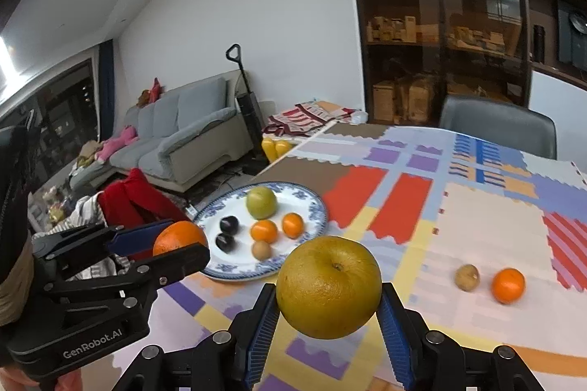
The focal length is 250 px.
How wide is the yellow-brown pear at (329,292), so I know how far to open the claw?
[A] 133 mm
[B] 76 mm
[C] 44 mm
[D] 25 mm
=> [C] 44 mm
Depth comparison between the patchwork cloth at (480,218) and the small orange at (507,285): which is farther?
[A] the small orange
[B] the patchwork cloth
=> [B] the patchwork cloth
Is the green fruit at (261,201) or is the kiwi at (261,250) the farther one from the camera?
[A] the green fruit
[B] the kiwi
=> [A] the green fruit
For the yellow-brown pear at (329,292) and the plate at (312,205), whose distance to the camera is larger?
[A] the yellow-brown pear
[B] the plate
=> [B] the plate
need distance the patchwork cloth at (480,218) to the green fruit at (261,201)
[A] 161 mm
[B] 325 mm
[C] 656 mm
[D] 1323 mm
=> [B] 325 mm
